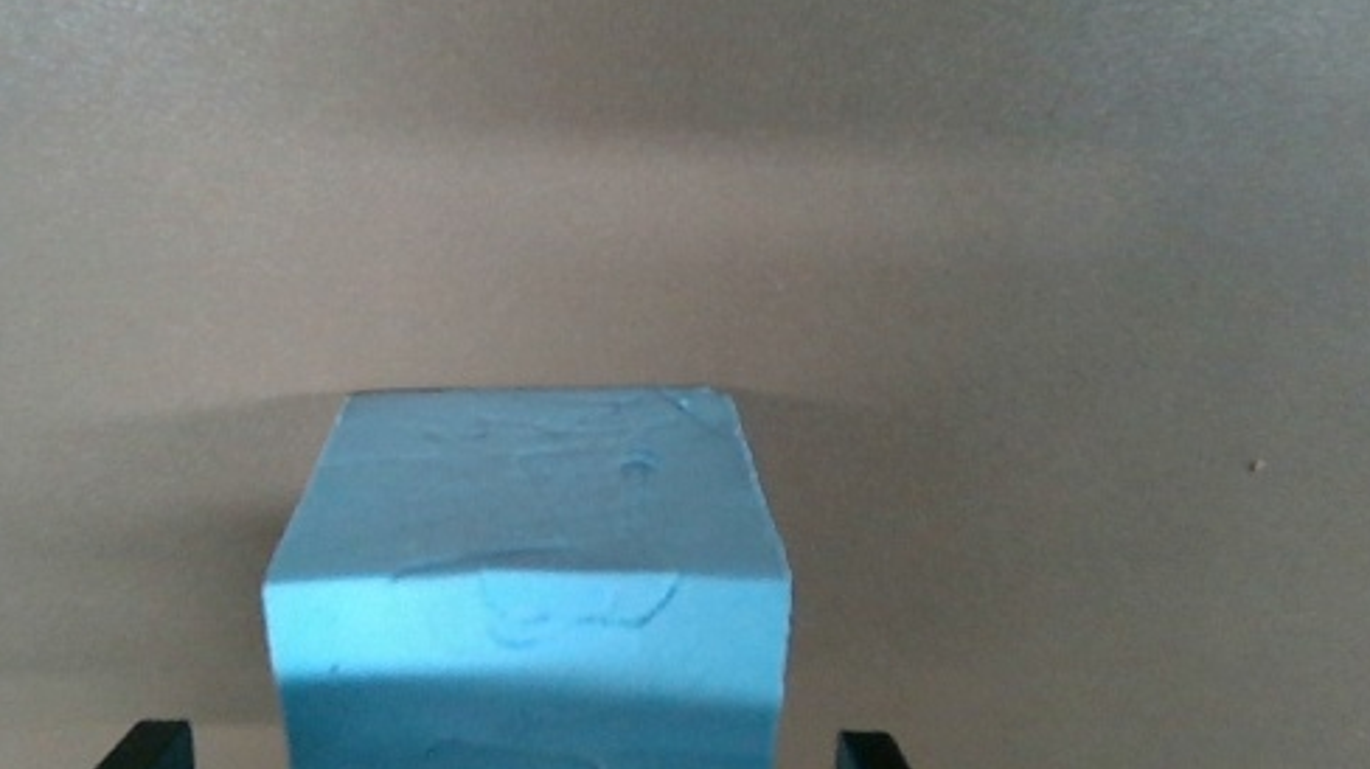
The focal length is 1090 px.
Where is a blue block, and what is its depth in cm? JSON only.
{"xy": [520, 666], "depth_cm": 12.0}
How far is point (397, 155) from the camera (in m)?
0.154
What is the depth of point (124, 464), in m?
0.169
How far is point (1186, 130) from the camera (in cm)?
15.7
